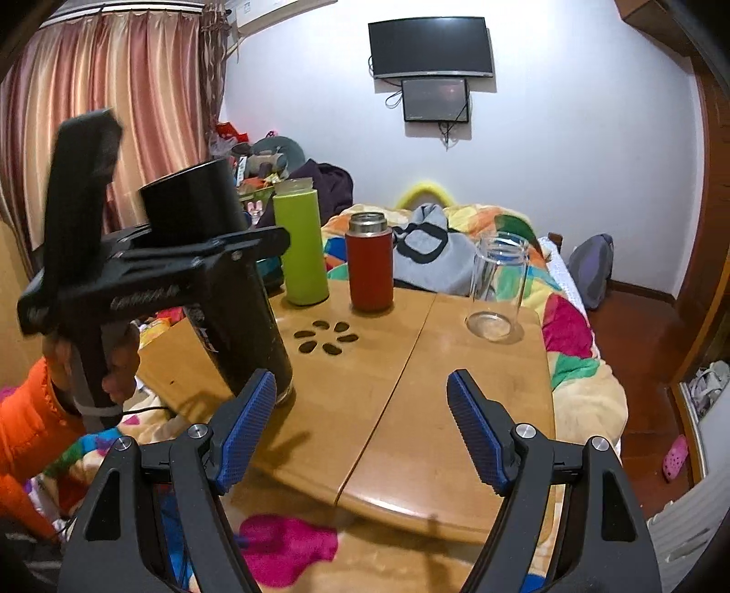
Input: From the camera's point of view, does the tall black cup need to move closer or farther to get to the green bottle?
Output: Farther.
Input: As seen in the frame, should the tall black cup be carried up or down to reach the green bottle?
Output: Up.
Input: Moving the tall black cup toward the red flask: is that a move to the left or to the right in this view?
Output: Right.
